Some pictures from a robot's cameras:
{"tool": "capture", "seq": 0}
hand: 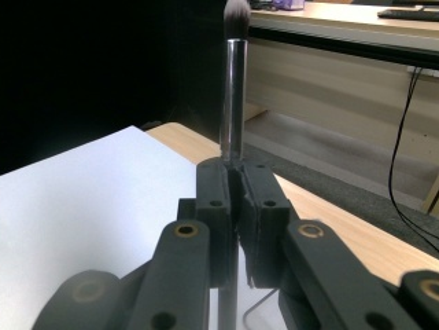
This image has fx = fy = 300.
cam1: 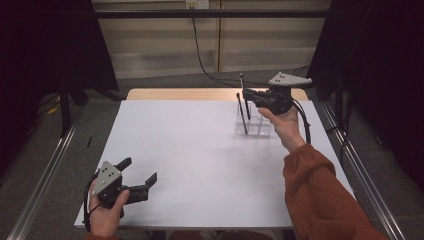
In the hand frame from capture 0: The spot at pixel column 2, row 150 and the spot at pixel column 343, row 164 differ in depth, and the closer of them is the spot at pixel column 2, row 150.
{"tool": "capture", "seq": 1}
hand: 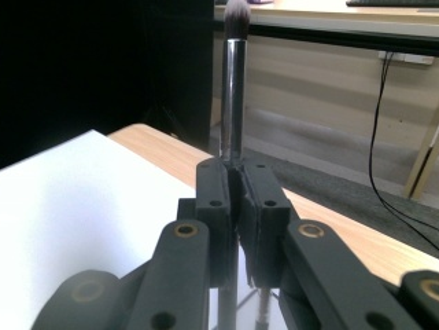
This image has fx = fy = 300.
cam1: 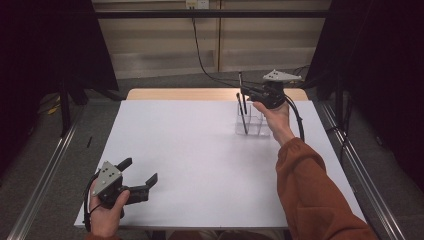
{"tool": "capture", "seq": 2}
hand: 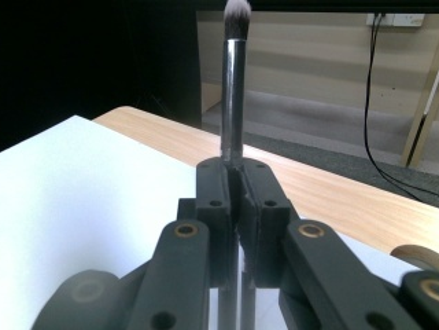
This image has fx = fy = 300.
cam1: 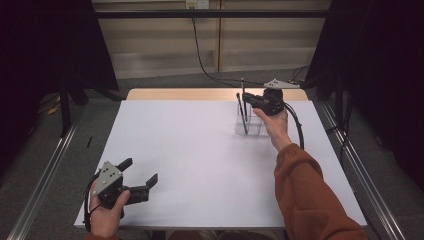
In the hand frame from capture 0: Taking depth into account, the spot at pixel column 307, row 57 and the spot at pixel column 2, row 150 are 1.28 metres apart.
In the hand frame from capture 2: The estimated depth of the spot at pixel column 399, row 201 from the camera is 0.33 metres.
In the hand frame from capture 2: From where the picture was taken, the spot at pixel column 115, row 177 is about 0.37 metres away.
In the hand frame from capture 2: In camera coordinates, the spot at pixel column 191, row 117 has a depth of 1.45 metres.
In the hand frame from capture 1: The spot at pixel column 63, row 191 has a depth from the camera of 0.41 metres.
